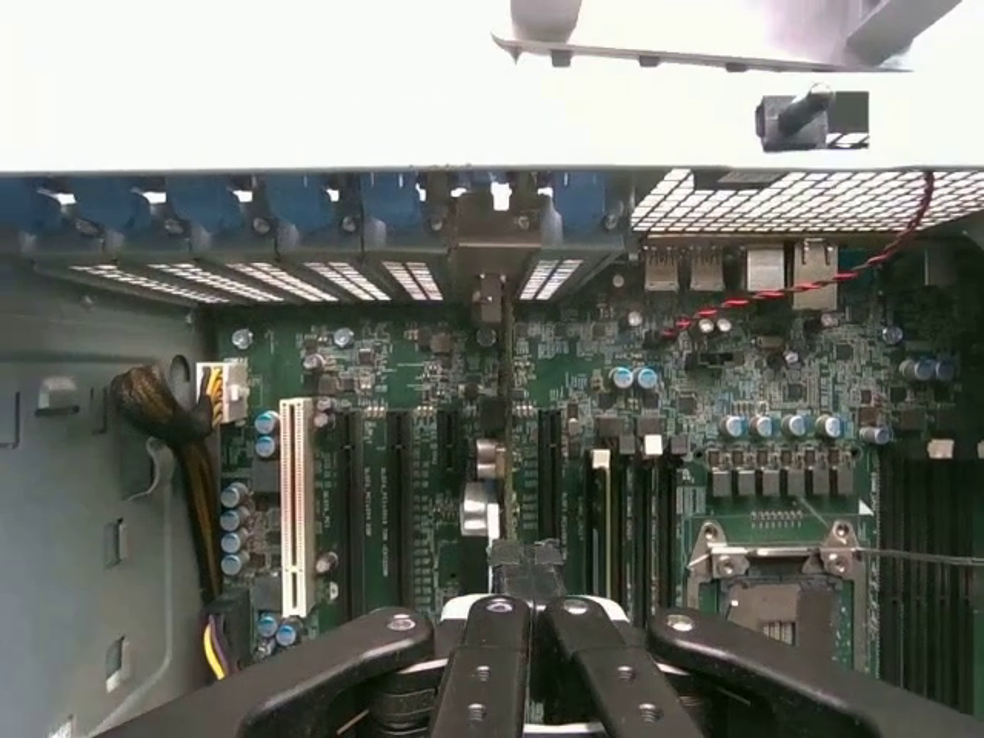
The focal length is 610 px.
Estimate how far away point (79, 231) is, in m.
0.138
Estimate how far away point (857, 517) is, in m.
0.252
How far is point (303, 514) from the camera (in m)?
0.235
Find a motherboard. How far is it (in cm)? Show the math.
Location: (695, 457)
Edges: (221, 451), (885, 462)
Span in pixels = √((885 - 221)² + (462 - 451)²) = 664 px
True span ≈ 27.7 cm
Distance from the camera = focal length × true span / span in pixels = 610 × 27.7 / 664 = 25.4 cm
